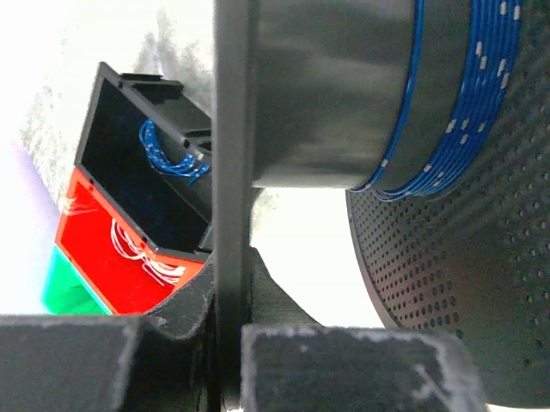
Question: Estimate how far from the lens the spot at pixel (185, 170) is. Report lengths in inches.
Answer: 16 inches

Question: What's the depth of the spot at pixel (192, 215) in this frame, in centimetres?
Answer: 41 centimetres

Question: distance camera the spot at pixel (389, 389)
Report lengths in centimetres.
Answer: 3 centimetres

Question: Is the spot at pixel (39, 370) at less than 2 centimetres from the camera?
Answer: no

